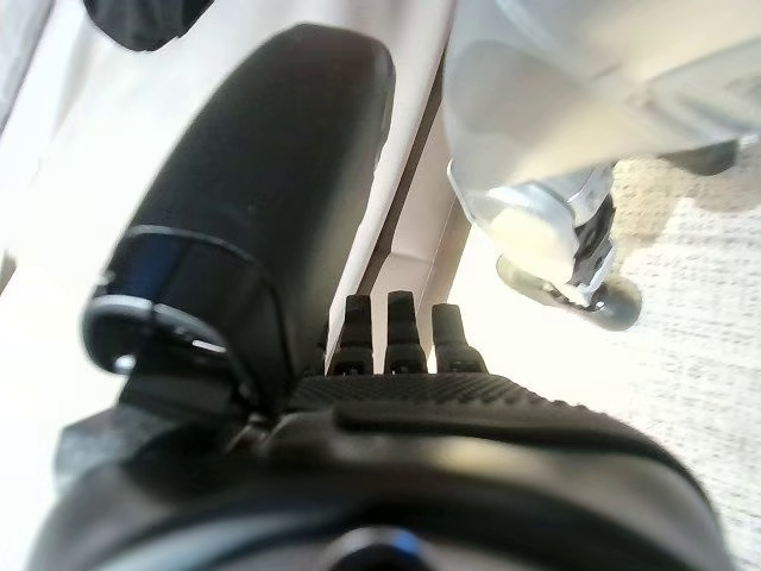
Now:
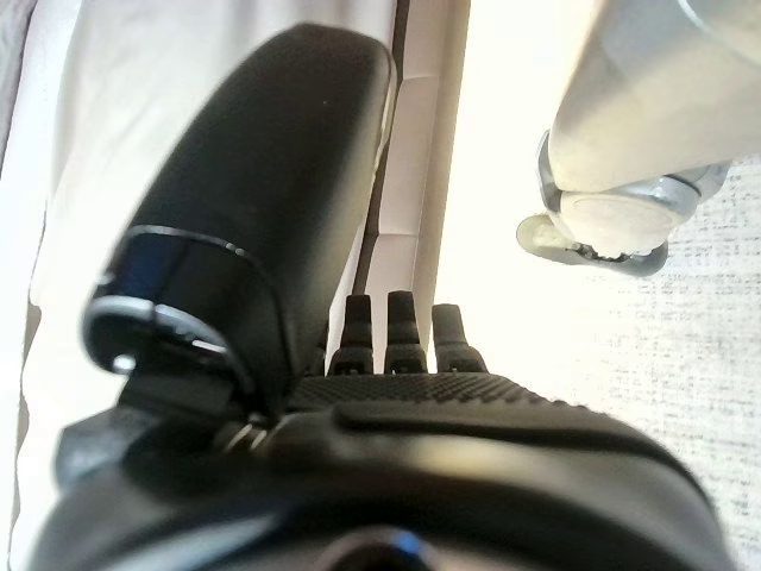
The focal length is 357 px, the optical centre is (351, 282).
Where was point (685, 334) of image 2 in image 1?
[704, 425]
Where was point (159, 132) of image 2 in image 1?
[172, 97]
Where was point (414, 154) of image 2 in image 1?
[446, 171]
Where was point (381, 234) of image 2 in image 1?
[393, 253]
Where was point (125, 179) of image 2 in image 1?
[127, 141]
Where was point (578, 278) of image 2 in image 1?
[597, 338]
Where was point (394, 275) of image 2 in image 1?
hidden
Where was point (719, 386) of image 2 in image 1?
[730, 488]
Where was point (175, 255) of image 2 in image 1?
on the gripper
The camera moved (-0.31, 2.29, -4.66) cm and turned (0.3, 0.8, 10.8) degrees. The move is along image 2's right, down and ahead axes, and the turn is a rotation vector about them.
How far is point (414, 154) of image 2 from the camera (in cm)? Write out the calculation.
Same point in image 1: (446, 171)
Lens distortion: small
Without the rotation = (446, 171) rotated by (-0.3, -0.8, -10.8) degrees = (418, 158)
Shift in x = 418 − 414 = 4 px, too small to triangulate
Depth by eye ≈ 50.3 cm
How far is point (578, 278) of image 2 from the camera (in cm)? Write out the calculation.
Same point in image 1: (597, 338)
Lens distortion: small
Without the rotation = (597, 338) rotated by (-0.3, -0.8, -10.8) degrees = (596, 293)
Shift in x = 596 − 578 = 18 px
Pixels from centre = 596 − 351 = 245 px
Depth = (focal length × move right − pixels from centre × move ahead) / shift = (357 × (-0.31) − 245 × (-4.66)) / 18 = (-110.67 − (-1141.7)) / 18 = 1031.03 / 18 = 57.3 cm
